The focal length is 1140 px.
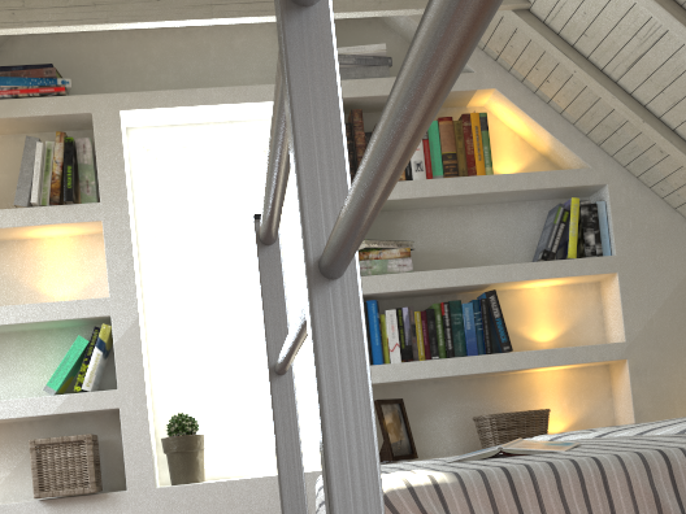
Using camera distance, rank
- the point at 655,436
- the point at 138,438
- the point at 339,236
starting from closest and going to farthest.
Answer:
1. the point at 339,236
2. the point at 655,436
3. the point at 138,438

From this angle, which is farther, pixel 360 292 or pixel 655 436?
pixel 655 436

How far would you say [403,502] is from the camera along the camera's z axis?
2.12 metres

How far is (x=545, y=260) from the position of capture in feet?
13.8

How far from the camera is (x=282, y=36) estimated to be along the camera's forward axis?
707mm

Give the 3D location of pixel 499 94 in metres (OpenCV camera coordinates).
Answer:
(0.58, -0.59, 4.28)

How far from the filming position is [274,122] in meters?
0.96

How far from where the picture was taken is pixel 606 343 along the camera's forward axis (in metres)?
4.34

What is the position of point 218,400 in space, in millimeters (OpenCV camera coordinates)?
(-471, 545, 4327)

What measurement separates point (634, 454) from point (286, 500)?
1027 millimetres

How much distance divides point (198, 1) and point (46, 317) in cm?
118

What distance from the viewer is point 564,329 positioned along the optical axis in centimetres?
434

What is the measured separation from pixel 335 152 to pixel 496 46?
3.58 m

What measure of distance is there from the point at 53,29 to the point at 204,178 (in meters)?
1.01

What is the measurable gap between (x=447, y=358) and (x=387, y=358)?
0.21 m

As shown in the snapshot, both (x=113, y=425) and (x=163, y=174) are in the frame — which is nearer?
(x=113, y=425)

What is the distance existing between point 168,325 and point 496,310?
1220mm

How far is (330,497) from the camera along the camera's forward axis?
66 cm

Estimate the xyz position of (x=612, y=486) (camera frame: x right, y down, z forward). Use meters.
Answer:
(0.52, 0.44, 2.16)

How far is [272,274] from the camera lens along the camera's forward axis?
1.46 metres

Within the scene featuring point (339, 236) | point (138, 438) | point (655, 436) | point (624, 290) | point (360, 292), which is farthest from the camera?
point (624, 290)

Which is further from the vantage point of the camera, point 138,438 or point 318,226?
point 138,438

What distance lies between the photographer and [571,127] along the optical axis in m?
4.27
